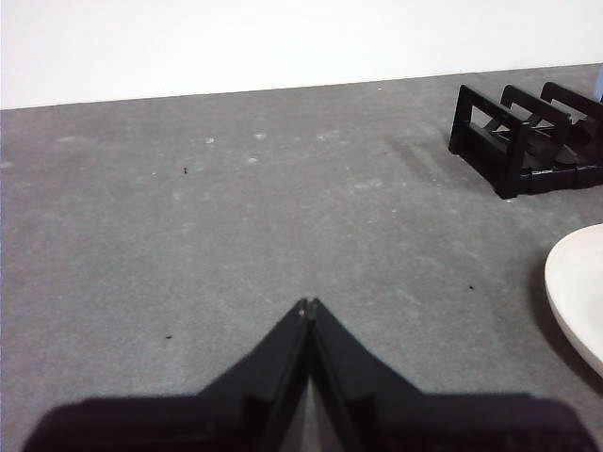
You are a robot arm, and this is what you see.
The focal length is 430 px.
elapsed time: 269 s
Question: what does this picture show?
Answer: A wrist-camera view of a grey surface with a black rack and a partly visible round white dish on the right, and dark gripper fingers at the bottom.

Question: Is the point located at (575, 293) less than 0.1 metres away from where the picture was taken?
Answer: nope

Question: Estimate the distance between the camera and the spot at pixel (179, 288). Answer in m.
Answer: 0.323

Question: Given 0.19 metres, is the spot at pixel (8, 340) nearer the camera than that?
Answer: nope

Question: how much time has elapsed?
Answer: 269 s have elapsed.

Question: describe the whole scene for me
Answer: A mostly empty grey speckled surface fills the view, with a plain white background behind it. A black slotted rack sits at the upper right and part of a round white dish is cut off by the right edge. The dark, blurry gripper shows at the bottom.

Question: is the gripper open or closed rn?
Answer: Looks closed

